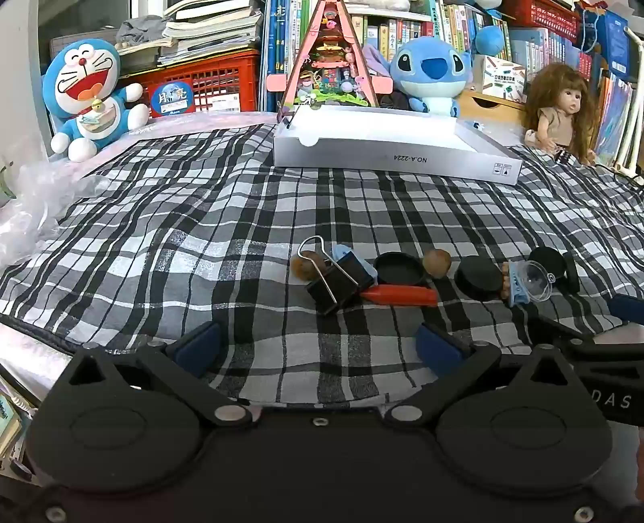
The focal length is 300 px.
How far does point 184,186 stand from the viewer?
0.923 feet

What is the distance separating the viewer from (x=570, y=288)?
0.536 ft

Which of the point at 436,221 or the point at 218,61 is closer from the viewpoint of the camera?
the point at 436,221

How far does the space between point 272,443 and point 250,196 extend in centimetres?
23.4

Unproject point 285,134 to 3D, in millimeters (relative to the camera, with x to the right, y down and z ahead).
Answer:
(-46, -157, 377)

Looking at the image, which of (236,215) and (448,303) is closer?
(448,303)

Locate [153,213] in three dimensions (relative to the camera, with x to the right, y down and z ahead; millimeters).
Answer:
(-138, -33, 221)

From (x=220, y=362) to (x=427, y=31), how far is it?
0.658m

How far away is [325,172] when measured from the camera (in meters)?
0.306

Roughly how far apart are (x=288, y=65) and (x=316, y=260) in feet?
1.657

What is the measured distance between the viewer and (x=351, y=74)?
452mm

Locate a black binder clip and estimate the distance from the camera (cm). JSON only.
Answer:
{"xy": [338, 282], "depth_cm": 16.4}

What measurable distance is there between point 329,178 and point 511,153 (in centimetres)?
24.6

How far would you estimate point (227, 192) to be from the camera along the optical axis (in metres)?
0.265

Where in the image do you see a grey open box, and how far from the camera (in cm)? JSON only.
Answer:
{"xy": [387, 155], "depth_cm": 29.9}

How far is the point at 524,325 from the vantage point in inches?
5.95

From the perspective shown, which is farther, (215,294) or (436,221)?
(436,221)

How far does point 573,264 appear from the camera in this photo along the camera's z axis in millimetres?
169

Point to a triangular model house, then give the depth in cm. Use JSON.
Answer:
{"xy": [332, 60], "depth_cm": 43.6}

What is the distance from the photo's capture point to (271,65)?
512 millimetres
